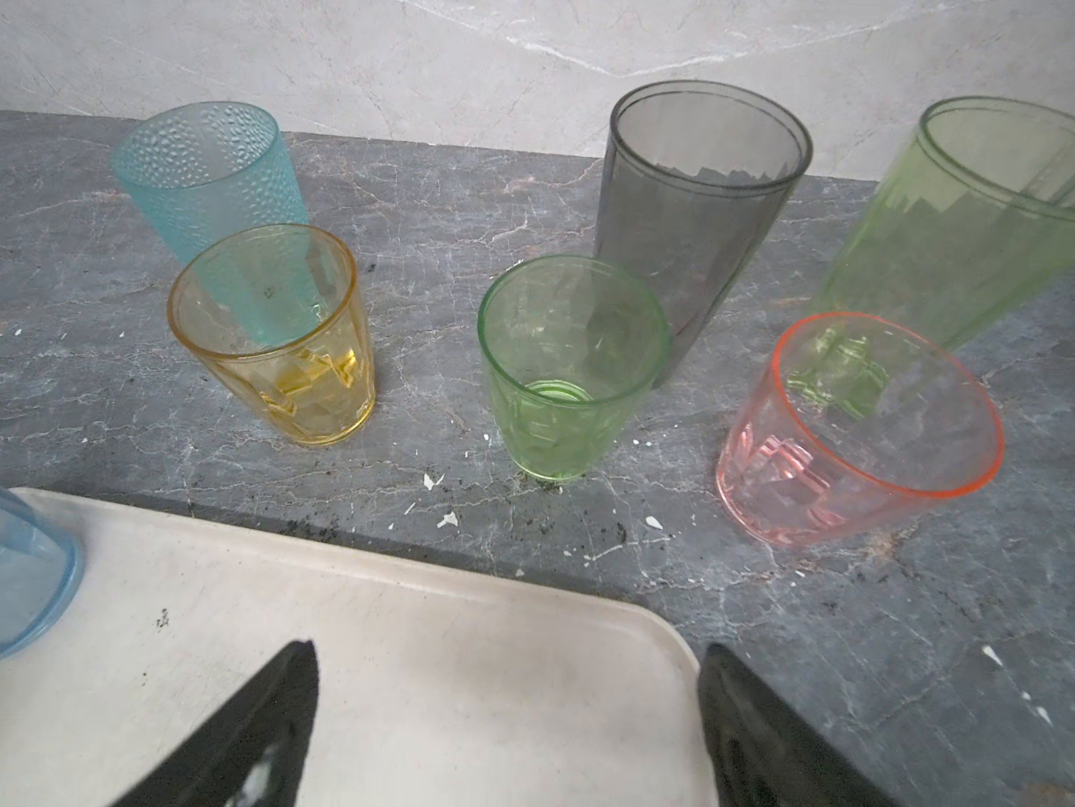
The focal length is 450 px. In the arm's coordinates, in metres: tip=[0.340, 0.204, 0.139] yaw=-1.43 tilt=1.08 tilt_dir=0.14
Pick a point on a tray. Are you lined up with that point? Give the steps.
Tray: pixel (501, 690)
Where the gripper would land if lowered straight down: (501, 704)
Gap right in the image ≈ 0.001 m
Gap up in the image ≈ 0.005 m
Image right, in the arm's axes = (cos(yaw), sin(yaw)) = (cos(-1.43), sin(-1.43)) = (0.140, -0.990)
Image up, in the arm's axes = (-sin(yaw), cos(yaw)) = (0.990, 0.140)
Move = gap right × image right + gap up × image up = 0.001 × (0.140, -0.990) + 0.005 × (0.990, 0.140) = (0.005, 0.000) m
Goal = tip + move = (0.340, 0.204) + (0.005, 0.000) = (0.345, 0.204) m
Length of the move = √(0.005² + 0.000²) = 0.005 m
Lined up (within 0.02 m)? 0.005 < 0.02, so yes
